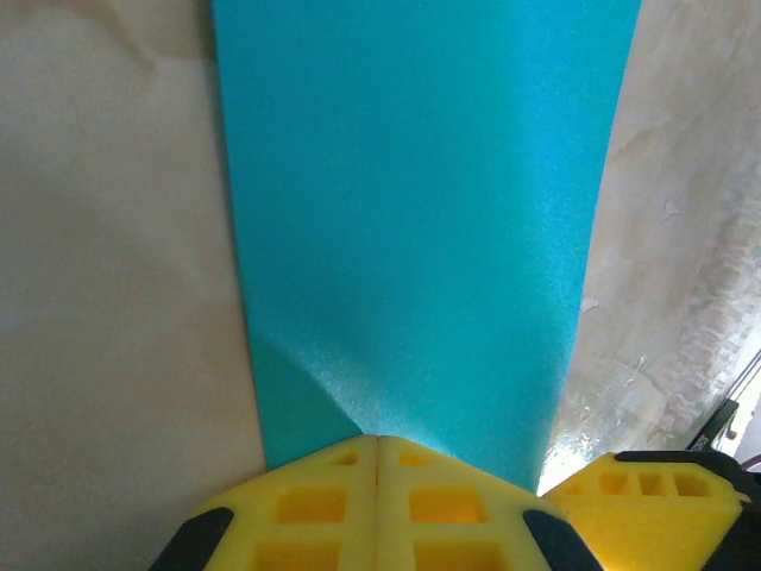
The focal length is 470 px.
side shift to align with the teal paper at column 419, row 142 (meters): 0.007 to the right
fingertips to the teal paper at column 419, row 142 along approach axis (meters): 0.008
